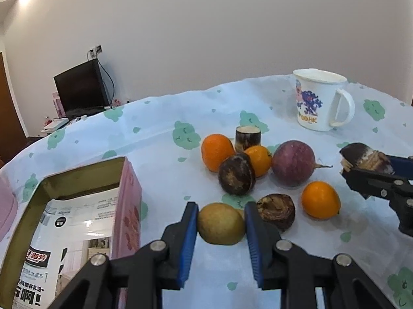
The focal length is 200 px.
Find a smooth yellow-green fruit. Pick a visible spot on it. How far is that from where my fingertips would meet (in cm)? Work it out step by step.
Where the fingertips would meet: at (220, 209), depth: about 13.1 cm
Smooth yellow-green fruit: at (220, 224), depth: about 10.2 cm
Forward = object depth - fingertip depth = 10.2 - 13.1 = -2.9 cm
Right of the fingertips: about -0.1 cm
Down from the fingertips: about 0.1 cm
Distance = sqrt(forward^2 + right^2 + down^2) = sqrt((-2.9)^2 + (-0.1)^2 + 0.1^2) = 2.9 cm
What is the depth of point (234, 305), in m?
0.118
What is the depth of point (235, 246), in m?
0.164
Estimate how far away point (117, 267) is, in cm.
6.6
